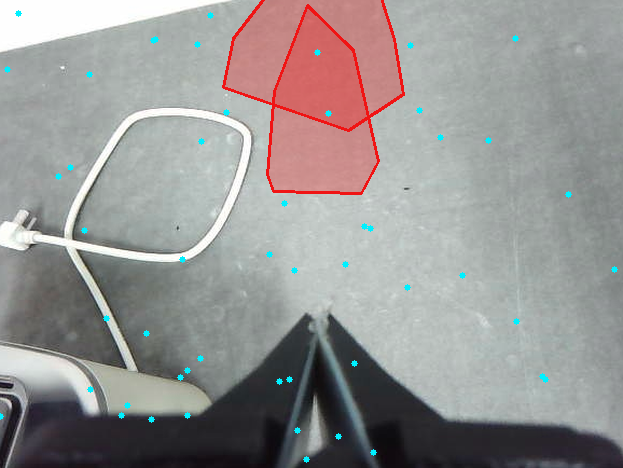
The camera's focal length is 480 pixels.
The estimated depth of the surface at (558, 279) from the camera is 38.5 cm.
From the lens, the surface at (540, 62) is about 46.1 cm away.
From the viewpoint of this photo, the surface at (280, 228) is 45.4 cm away.
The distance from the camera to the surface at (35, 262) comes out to 50.3 cm.
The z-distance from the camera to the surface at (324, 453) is 8.7 cm.
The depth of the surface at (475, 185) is 42.9 cm.
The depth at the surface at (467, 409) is 36.6 cm.
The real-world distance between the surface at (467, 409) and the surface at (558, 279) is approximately 12.6 cm.
